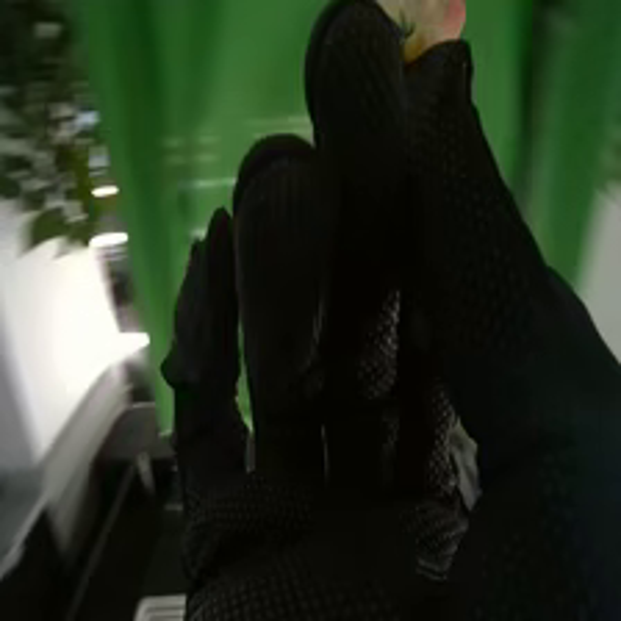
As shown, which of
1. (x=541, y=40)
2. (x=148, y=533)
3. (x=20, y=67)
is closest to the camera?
(x=541, y=40)

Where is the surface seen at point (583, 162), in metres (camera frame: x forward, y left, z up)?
(1.102, -0.959, 0.292)

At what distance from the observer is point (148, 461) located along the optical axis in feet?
10.735

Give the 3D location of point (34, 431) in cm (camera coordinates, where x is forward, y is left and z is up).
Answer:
(263.9, 237.1, -58.7)

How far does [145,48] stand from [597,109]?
155.7cm

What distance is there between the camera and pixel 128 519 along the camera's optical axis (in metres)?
3.014

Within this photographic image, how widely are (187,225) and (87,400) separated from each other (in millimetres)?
2696

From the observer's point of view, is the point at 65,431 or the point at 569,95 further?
the point at 65,431

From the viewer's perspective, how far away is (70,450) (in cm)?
291.4

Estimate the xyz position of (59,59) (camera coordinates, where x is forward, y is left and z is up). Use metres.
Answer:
(2.280, 1.865, 1.028)

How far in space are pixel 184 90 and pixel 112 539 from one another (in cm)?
283.8

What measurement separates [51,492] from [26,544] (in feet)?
0.921

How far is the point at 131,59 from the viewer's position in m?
1.079

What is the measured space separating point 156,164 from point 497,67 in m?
1.225

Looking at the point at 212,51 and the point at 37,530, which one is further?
the point at 37,530

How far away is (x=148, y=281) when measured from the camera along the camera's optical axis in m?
1.245

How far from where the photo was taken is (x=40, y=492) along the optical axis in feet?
8.749

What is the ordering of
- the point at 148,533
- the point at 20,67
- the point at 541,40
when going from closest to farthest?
the point at 541,40, the point at 20,67, the point at 148,533

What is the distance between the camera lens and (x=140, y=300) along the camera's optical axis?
1261mm

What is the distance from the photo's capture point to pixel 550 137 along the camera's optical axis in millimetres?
1075

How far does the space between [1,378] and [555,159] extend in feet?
11.969

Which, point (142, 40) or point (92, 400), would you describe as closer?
point (142, 40)

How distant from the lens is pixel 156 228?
120.0cm
